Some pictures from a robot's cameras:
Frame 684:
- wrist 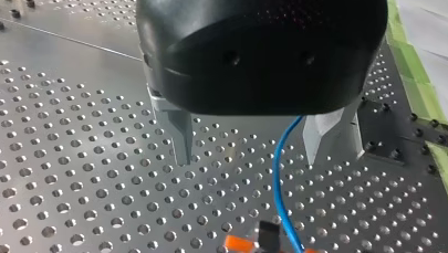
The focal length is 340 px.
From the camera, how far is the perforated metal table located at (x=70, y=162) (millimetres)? 272
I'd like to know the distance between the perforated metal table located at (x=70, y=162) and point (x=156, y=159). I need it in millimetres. 69
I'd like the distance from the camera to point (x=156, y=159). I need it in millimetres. 294
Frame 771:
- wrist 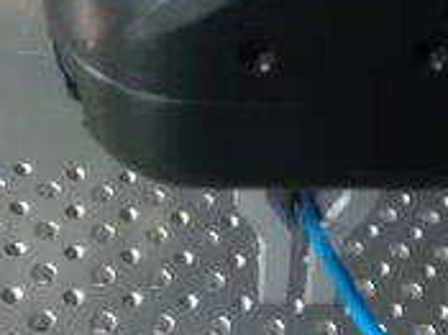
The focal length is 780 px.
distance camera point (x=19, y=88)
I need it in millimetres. 334
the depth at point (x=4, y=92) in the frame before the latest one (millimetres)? 309
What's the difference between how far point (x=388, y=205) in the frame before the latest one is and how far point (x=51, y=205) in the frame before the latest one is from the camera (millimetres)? 76
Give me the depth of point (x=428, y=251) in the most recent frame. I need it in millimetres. 316
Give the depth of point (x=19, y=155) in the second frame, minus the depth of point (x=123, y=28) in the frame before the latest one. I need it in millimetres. -122
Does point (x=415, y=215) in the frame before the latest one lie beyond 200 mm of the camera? Yep
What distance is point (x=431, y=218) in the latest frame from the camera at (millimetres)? 334
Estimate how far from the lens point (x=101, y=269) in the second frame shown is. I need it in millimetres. 276
